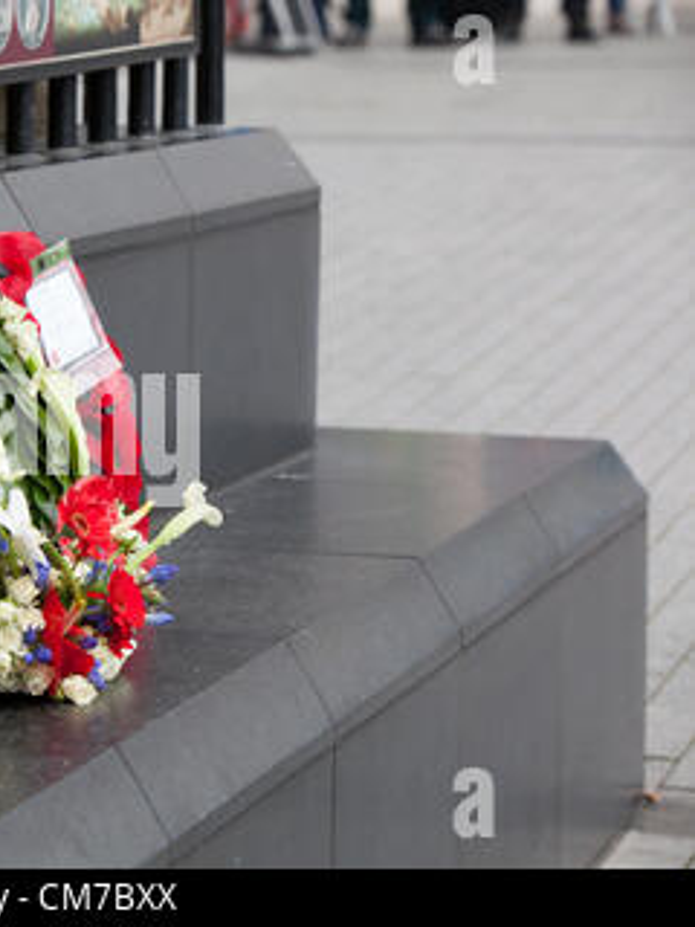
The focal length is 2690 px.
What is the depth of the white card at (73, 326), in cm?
394.8
